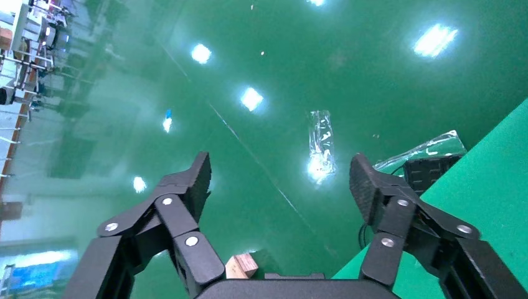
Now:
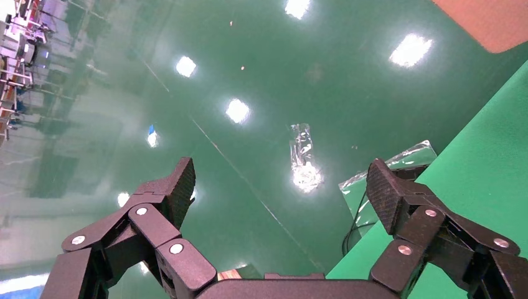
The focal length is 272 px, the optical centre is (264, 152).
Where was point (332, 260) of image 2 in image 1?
[347, 248]
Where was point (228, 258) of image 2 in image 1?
[242, 242]
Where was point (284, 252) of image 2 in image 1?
[299, 239]
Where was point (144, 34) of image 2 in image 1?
[162, 18]
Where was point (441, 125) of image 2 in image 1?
[469, 115]
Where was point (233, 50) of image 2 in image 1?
[253, 35]
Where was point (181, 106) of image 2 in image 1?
[198, 91]
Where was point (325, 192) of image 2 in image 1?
[343, 180]
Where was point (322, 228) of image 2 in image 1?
[339, 216]
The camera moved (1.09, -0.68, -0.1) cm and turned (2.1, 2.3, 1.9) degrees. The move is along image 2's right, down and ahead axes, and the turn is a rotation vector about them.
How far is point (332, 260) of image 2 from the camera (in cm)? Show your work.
Same point in image 1: (347, 248)
Lens distortion: small
Without the rotation = (347, 248) rotated by (-2.1, -2.3, -1.9) degrees = (340, 256)
Parallax in x = 340 - 332 = 8 px, too small to triangulate
Depth ≈ 34.9 cm
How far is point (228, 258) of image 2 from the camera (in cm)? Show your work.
Same point in image 1: (242, 242)
Lens distortion: small
Without the rotation = (242, 242) rotated by (-2.1, -2.3, -1.9) degrees = (234, 254)
Parallax in x = 234 - 228 = 6 px, too small to triangulate
Depth ≈ 46.9 cm
